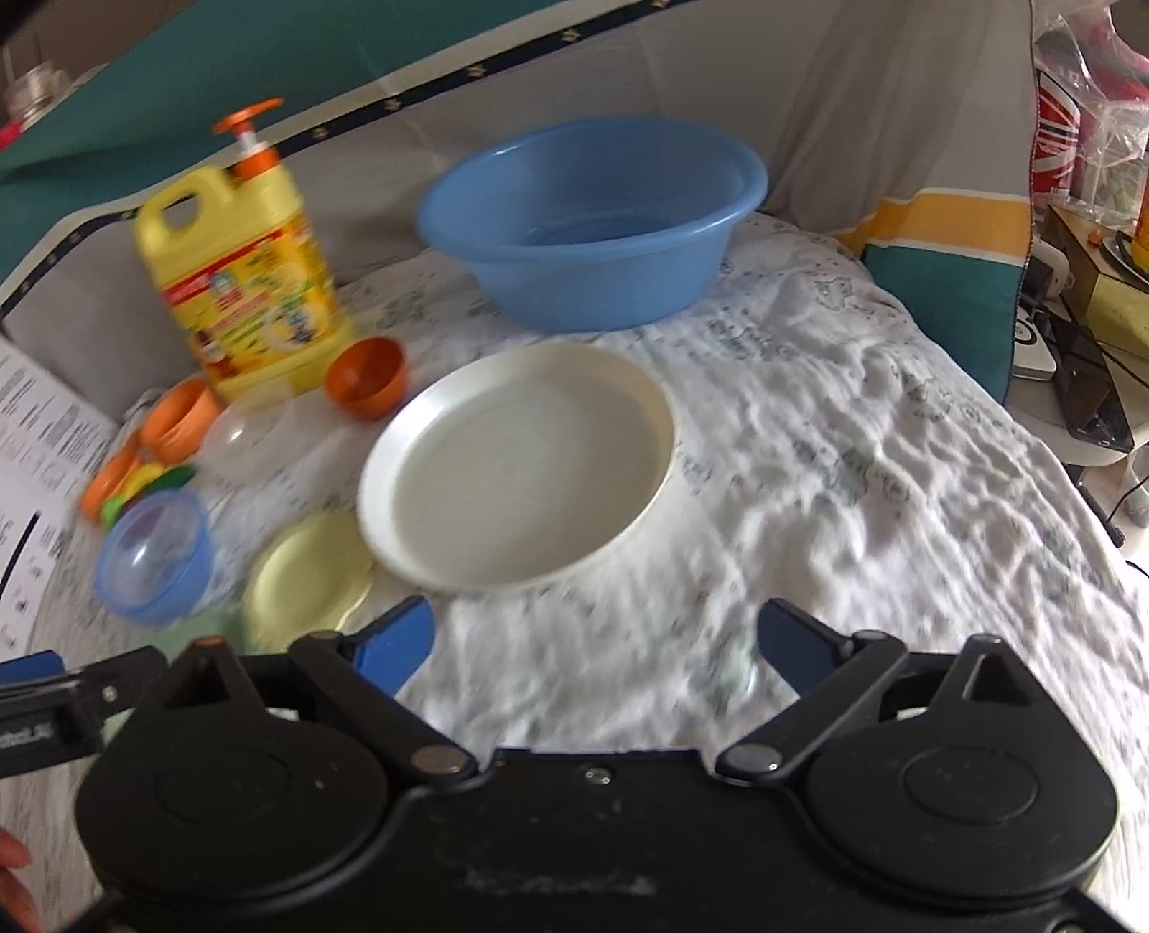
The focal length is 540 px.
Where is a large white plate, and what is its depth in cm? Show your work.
Location: (532, 455)
Endpoints: (368, 543), (664, 395)
Size in pixels = √((664 - 368)² + (543 - 395)²) = 331 px
True size ≈ 19.0 cm
Distance from the camera = focal length · true size / size in pixels = 540 · 19.0 / 331 = 31.0 cm
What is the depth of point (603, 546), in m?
0.26
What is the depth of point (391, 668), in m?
0.10
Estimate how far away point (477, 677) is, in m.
0.23
